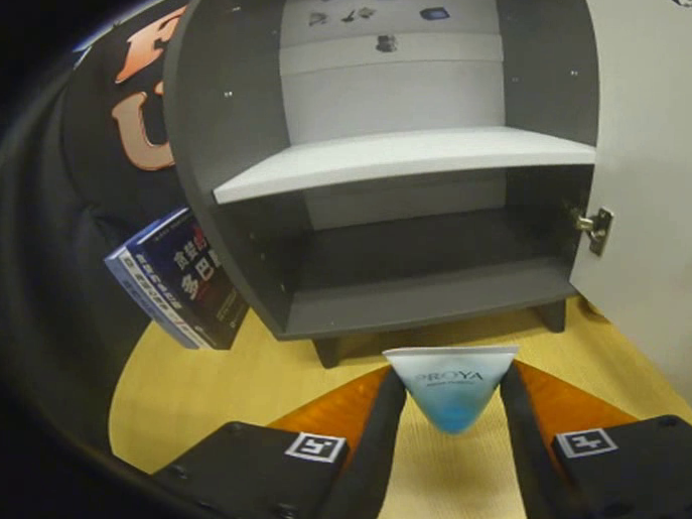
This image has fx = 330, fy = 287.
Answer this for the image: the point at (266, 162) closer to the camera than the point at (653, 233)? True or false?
false
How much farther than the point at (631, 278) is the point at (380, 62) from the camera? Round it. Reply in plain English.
Relative to the point at (631, 278), the point at (380, 62) is further back by 25cm.
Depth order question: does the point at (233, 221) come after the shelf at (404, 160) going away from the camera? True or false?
true
